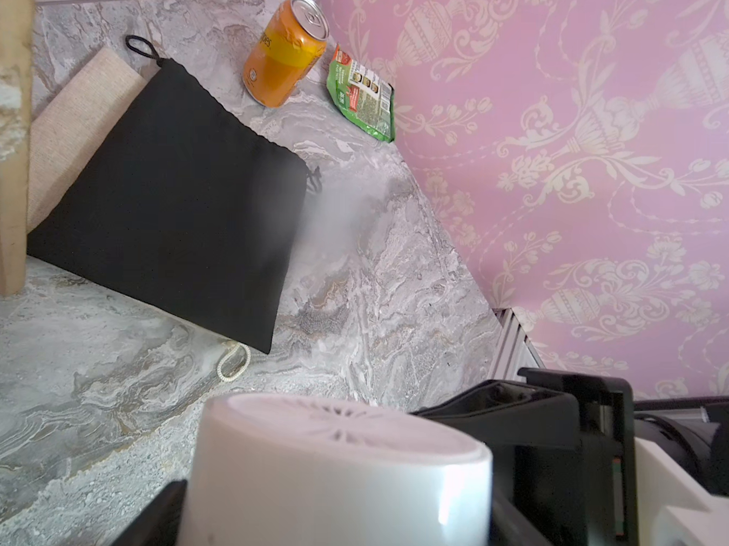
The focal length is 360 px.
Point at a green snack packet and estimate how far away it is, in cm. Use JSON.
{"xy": [361, 95], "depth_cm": 61.1}
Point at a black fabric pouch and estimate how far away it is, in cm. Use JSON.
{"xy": [174, 221], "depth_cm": 35.0}
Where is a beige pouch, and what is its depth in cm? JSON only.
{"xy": [73, 124], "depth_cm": 32.8}
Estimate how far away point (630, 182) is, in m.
0.577
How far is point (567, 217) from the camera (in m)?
0.650
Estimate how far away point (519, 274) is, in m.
0.751
